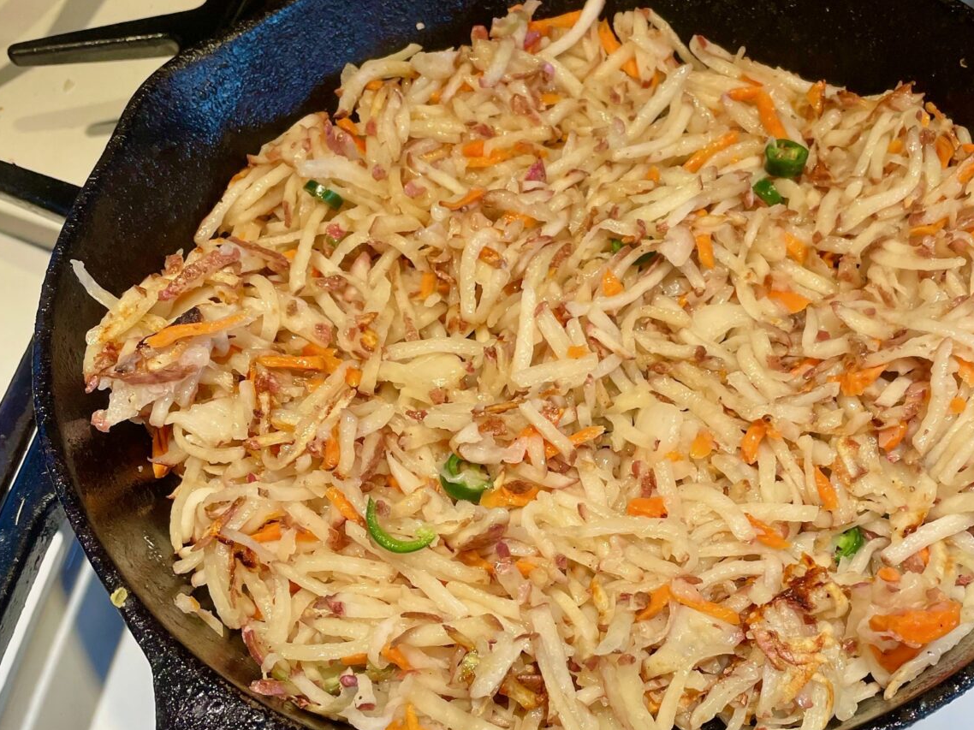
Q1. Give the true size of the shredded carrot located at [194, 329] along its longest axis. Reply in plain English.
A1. Approximately 26 mm.

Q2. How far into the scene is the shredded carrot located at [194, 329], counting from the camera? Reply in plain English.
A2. It's 409 mm away.

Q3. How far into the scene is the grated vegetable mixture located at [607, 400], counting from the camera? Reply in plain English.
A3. 420 mm, roughly.

